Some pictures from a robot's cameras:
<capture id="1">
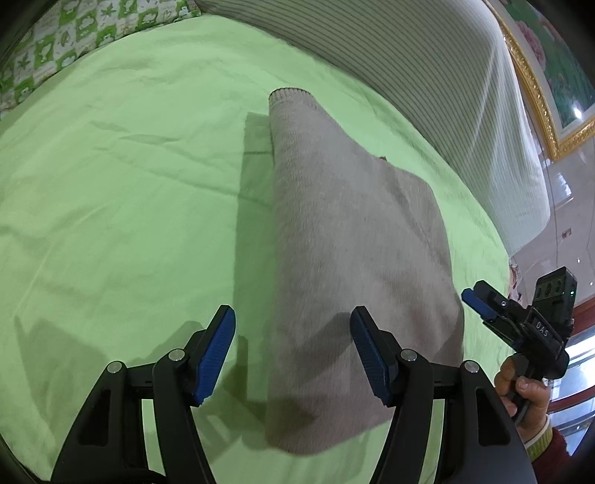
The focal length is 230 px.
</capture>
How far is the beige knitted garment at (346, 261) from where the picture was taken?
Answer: 14.8 cm
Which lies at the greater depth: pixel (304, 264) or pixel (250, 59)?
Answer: pixel (250, 59)
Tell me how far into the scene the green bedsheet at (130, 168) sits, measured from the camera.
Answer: 14.6 cm
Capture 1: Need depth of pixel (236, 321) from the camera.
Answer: 15.6 cm
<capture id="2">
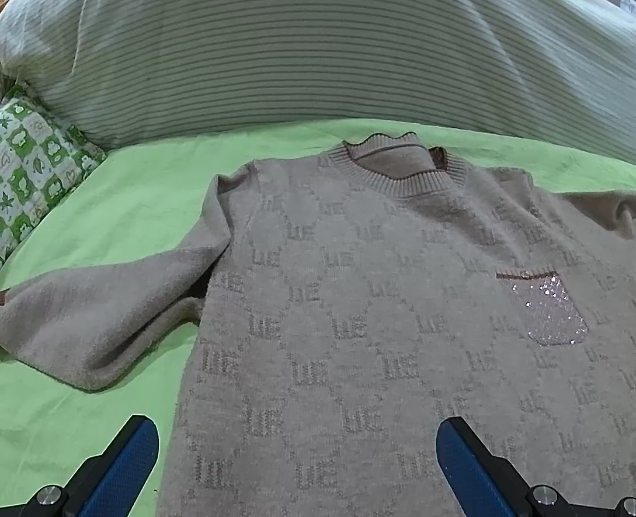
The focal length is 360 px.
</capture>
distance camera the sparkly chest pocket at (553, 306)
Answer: 29.5 cm
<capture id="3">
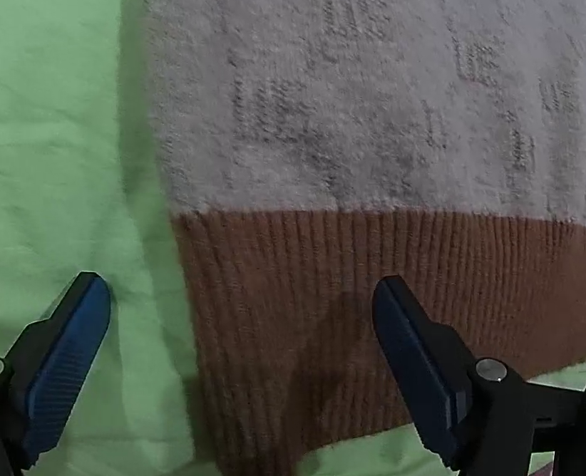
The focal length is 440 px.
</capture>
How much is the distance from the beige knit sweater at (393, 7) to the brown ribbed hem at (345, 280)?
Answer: 11.3 cm
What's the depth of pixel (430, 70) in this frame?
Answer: 17.2 cm
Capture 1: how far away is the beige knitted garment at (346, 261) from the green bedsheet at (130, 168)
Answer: 18.5 cm
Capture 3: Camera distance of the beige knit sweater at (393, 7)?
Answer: 16.4 cm
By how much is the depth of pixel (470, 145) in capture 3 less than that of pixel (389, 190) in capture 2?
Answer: 21.0 cm
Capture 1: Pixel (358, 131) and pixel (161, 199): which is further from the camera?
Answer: pixel (358, 131)
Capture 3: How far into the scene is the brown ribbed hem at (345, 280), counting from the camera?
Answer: 15.5 cm
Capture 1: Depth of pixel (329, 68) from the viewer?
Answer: 31.6 cm
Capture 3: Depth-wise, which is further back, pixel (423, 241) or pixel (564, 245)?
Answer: pixel (564, 245)
